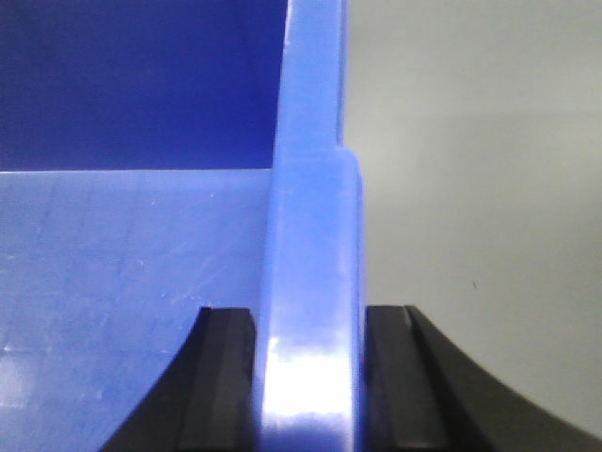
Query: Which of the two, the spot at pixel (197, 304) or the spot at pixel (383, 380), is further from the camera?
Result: The spot at pixel (197, 304).
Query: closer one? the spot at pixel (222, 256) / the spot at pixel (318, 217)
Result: The spot at pixel (318, 217).
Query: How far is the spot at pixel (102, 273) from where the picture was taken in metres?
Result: Approx. 0.294 m.
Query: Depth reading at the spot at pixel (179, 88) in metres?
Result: Approx. 0.252 m.
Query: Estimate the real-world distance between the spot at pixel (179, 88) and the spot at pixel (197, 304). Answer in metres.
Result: Approx. 0.125 m.
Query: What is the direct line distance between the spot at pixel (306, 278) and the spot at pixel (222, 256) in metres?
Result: Approx. 0.191 m.
